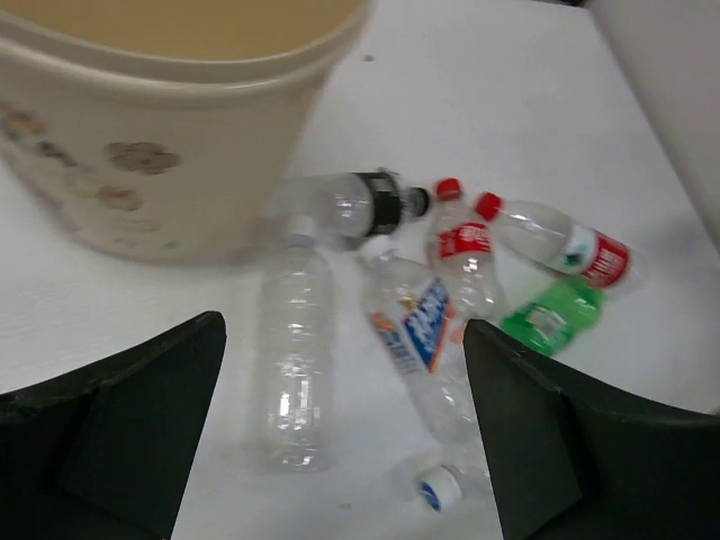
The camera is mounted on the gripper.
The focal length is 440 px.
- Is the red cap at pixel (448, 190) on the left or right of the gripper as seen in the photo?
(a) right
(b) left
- a
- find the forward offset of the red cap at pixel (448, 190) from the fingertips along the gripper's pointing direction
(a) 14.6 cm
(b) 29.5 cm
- b
